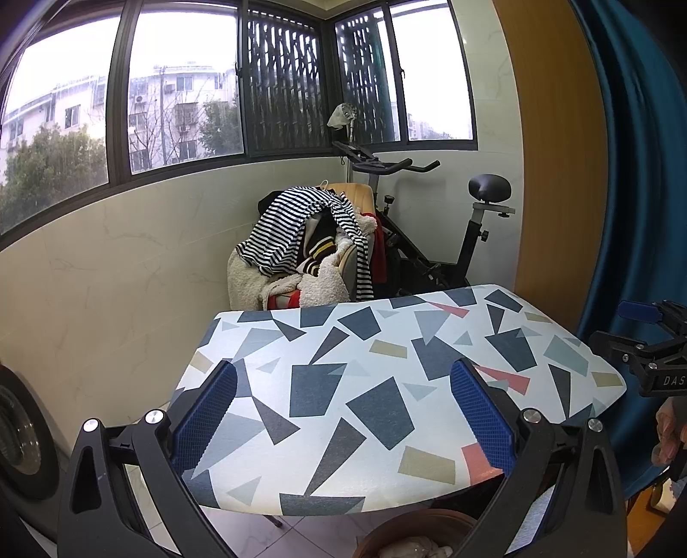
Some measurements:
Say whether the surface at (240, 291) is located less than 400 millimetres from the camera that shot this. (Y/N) N
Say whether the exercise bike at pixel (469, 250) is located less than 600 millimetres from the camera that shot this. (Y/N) N
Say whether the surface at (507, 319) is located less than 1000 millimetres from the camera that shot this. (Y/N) Y
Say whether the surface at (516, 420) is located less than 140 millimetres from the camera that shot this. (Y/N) Y
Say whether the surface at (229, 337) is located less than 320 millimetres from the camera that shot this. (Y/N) N
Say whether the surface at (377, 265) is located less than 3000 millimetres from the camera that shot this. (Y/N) Y
